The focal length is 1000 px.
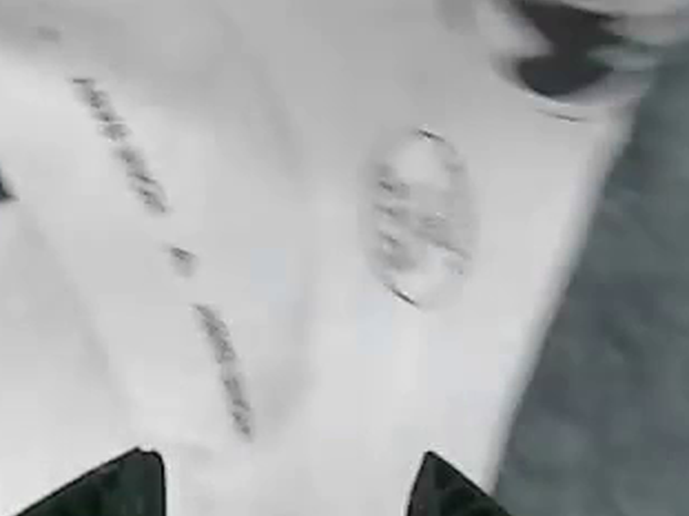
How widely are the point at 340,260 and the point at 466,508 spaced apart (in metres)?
0.092

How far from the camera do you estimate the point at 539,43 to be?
8.17 inches

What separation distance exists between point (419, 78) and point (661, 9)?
0.167 feet

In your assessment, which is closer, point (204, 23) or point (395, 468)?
point (204, 23)

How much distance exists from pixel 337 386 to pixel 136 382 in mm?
42

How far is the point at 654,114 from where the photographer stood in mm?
216

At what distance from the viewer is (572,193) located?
215mm

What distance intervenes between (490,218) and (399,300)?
2.5 cm

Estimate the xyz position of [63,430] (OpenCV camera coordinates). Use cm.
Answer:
(-5.7, 3.5, 19.8)

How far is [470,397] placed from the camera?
21.6cm

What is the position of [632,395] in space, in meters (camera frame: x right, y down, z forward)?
(0.062, 0.030, 0.225)

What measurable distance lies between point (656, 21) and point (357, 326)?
8.6 cm

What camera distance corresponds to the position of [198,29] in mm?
192

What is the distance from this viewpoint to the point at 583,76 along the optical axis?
0.211 meters

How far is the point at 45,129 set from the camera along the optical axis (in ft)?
0.619

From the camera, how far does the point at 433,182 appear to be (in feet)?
0.681

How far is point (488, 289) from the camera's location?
0.214 meters

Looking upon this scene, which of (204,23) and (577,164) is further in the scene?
(577,164)

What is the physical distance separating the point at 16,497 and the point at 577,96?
14.1 centimetres

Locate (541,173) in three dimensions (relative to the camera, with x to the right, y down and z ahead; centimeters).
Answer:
(4.0, -1.7, 21.3)

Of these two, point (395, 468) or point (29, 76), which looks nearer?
point (29, 76)
